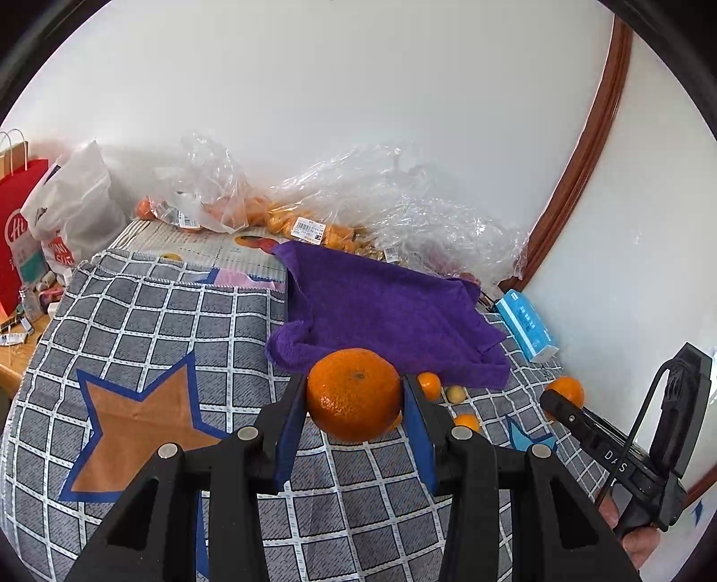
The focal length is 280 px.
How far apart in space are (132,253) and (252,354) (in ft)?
0.742

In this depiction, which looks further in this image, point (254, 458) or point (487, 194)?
point (487, 194)

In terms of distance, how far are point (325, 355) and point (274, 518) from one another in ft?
0.501

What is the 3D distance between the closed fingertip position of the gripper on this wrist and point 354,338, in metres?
0.201

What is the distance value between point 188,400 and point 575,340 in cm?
80.8

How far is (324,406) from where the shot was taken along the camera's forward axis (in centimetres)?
10.1

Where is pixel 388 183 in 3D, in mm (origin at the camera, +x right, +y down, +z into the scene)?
(66, -242, 480)

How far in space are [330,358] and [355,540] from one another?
0.525 feet

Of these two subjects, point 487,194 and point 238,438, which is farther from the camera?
point 487,194

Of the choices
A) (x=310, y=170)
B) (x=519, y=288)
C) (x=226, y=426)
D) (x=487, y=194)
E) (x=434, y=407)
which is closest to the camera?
(x=434, y=407)

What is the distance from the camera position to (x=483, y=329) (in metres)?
0.419

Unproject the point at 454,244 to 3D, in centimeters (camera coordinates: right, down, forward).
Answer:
(18.7, -12.4, 47.8)

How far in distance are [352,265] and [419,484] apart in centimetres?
32.0

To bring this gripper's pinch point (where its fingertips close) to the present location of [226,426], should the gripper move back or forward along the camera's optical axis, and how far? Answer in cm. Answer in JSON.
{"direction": "forward", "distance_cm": 6.5}

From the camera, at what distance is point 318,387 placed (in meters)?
0.105

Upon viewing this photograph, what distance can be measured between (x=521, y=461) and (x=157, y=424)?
23.6 cm

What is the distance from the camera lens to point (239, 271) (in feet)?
1.136

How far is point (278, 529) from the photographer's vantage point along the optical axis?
146mm

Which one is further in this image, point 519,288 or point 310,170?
point 519,288

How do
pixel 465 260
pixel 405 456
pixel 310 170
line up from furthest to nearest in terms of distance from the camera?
pixel 465 260 → pixel 310 170 → pixel 405 456

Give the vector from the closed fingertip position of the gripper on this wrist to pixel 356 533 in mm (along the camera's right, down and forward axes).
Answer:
(3, 136, 30)

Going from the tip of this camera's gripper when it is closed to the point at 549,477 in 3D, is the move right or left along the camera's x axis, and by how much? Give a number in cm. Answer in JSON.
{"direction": "right", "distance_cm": 5.4}

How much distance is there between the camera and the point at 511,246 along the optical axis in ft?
1.904

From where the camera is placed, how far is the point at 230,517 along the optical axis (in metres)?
0.044

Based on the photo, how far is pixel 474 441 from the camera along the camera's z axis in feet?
0.231

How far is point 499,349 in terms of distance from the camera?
38.8 centimetres

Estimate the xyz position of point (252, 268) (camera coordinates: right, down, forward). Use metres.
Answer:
(-0.142, -0.059, 0.364)
